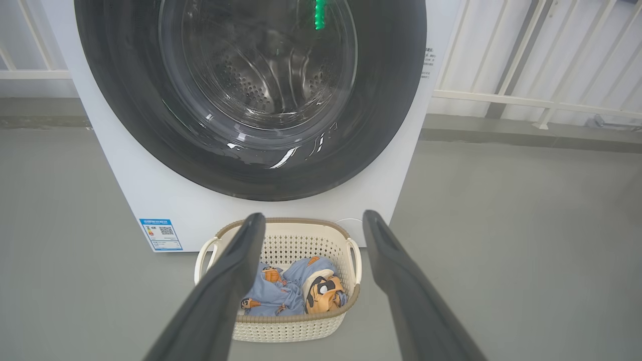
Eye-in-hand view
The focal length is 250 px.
Looking at this photo, what's the depth of pixel [226, 236]?
0.501 meters
How far does pixel [326, 111] lie from the point of view of this shot?
0.446 meters
By how much does the camera's distance to pixel [540, 162] exceed its distance to the basket near [281, 240]?
0.618 meters
Of pixel [520, 18] and pixel [87, 178], which is a longer way from the camera?
pixel [520, 18]
Depth to pixel [72, 324], please.
0.443 meters
Is pixel [243, 123] out past 0.7 meters from the camera?
no
